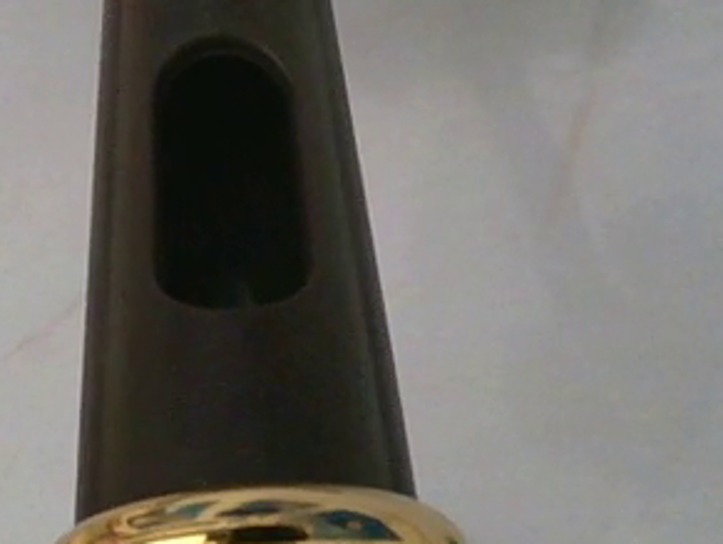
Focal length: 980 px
Quick one: the brush at <229, 40> or the surface at <500, 353>, which is farther out from the camera?
Answer: surface at <500, 353>
Quick one: the surface at <709, 517> or the surface at <244, 498>, which is farther out from the camera?
Answer: surface at <709, 517>
Quick one: the surface at <627, 6> or the surface at <192, 341>, which is farther out from the camera?
Answer: surface at <627, 6>
Guess how far the surface at <555, 274> is from the lens. Report lengths in centimeters. A rough figure will do.
Answer: 24
How far off is the surface at <455, 204> from whoever took this picture in centimeters? A rough figure will do.
Answer: 24
